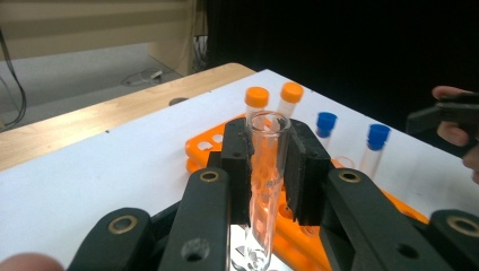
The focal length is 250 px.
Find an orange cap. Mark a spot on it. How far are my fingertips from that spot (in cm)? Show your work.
Where the fingertips would meet: at (261, 139), depth ≈ 11.2 cm
Orange cap: at (257, 97), depth ≈ 21.6 cm
Ahead = object depth − fingertip depth = 21.6 − 11.2 = 10.4 cm
Right of the fingertips ≈ 0.6 cm
Down from the fingertips ≈ -3.5 cm
Straight-line distance = √(ahead² + right² + down²) = √(10.4² + 0.6² + (-3.5)²) = 11.0 cm
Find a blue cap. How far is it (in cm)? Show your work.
Pixel: (380, 130)
Opposite edges: (372, 149), (381, 125)
Apparent span = √((381 − 372)² + (149 − 125)²) = 26 px
Physical span ≈ 2.2 cm
Depth = focal length × physical span ÷ apparent span = 250 × 2.2 ÷ 26 = 21.2 cm
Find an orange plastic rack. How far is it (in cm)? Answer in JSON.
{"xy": [298, 248], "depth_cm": 20.4}
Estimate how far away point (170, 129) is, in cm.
36.5
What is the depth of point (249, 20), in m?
1.34
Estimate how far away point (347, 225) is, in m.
0.06
